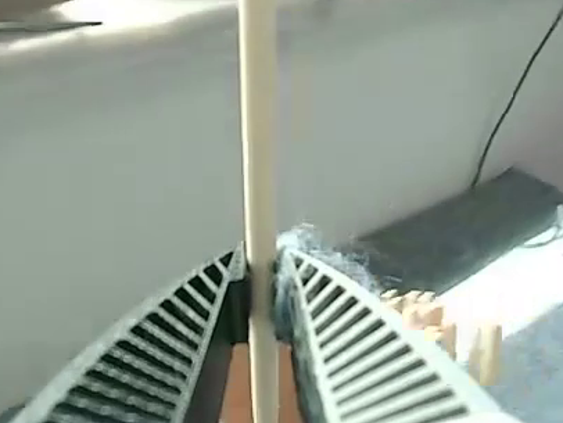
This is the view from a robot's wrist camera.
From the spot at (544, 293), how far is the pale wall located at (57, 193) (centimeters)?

41.4

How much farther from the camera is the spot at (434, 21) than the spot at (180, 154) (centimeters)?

9.0

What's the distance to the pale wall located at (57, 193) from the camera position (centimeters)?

41.5

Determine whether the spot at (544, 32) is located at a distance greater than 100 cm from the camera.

no

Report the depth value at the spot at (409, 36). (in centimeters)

53.9

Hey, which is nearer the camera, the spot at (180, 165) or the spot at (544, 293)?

spot at (180, 165)

